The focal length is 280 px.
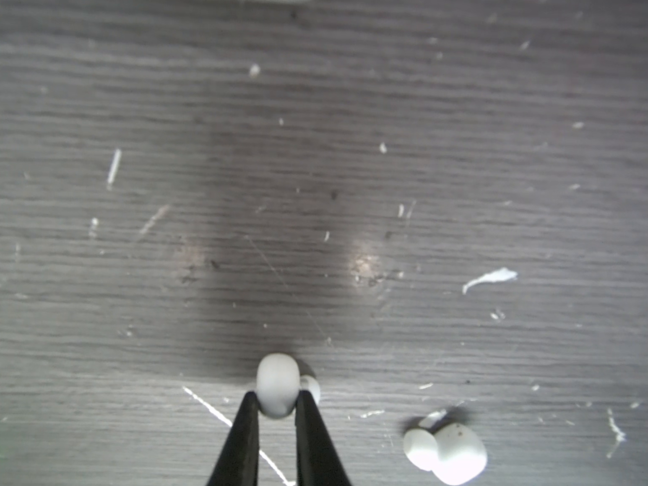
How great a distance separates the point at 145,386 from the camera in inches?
3.71

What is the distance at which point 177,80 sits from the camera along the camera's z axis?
0.200ft

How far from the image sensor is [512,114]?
78 mm

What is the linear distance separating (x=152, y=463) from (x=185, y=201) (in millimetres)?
114

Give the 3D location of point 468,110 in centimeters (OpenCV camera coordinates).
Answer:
(3.4, -3.0, 7.6)

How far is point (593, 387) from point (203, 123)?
6.38 inches

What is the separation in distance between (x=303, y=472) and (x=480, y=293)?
0.241 feet

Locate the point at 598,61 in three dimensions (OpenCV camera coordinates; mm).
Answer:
(62, -39, 77)

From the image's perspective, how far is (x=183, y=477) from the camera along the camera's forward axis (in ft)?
0.383

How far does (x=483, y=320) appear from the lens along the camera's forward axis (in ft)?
0.339

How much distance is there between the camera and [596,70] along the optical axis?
7.7 cm

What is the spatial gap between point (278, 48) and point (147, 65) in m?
0.030

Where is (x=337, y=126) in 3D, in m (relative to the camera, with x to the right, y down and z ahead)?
(0.003, -0.027, 0.071)

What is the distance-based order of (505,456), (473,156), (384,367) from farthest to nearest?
(505,456), (384,367), (473,156)

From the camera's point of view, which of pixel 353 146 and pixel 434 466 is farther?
pixel 434 466

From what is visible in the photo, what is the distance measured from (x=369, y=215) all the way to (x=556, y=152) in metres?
0.049

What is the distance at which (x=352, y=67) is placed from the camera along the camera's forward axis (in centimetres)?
6.7

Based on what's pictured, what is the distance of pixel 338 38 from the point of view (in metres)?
0.064

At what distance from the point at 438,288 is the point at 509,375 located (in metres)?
0.050

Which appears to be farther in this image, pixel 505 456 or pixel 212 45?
pixel 505 456

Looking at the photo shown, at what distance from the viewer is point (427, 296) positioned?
96mm

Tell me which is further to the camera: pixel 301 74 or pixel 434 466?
pixel 434 466

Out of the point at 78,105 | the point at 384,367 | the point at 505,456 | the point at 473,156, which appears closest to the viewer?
the point at 78,105
